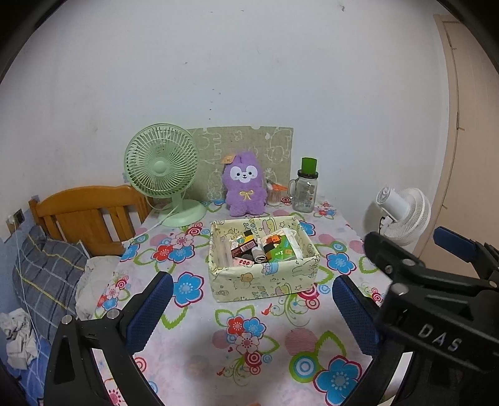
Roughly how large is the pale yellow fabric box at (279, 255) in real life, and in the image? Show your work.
Real span: about 19.8 cm
Edge pixels: (208, 262), (318, 252)
Span in pixels = sqrt((318 - 208)^2 + (262 - 252)^2) = 110 px
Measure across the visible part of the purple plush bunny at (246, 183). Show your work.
Real span: about 12.2 cm
Edge pixels: (226, 187), (262, 181)
Span in pixels = sqrt((262 - 226)^2 + (187 - 181)^2) = 36 px
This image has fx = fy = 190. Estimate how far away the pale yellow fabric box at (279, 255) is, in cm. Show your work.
Distance from the camera = focal length * real span / span in pixels = 190 * 19.8 / 110 = 34.2 cm
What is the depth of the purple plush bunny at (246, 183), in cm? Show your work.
Distance from the camera = focal length * real span / span in pixels = 190 * 12.2 / 36 = 64.4 cm
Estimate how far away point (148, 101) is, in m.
0.529
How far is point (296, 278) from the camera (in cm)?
33.8
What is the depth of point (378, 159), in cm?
73.6
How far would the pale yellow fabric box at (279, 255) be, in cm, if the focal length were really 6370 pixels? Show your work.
Distance from the camera = focal length * real span / span in pixels = 6370 * 19.8 / 110 = 1146.6 cm
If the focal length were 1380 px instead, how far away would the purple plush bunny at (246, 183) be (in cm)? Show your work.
Distance from the camera = focal length * real span / span in pixels = 1380 * 12.2 / 36 = 467.7 cm
